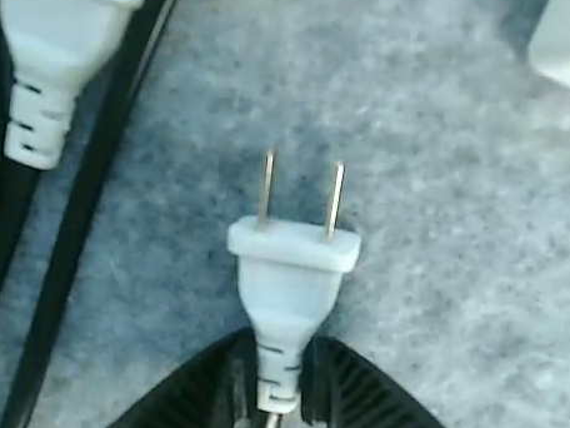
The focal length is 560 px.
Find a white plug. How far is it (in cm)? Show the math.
Position in the image: (291, 263)
Endpoints: (239, 261), (335, 301)
Apparent size = √((335 - 239)² + (301 - 261)²) = 104 px
Real size ≈ 2.0 cm
Depth = focal length × real size / apparent size = 560 × 2.0 / 104 = 10.8 cm
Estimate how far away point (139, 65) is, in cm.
10.3
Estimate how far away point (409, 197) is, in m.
0.110
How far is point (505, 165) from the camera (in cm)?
10.8
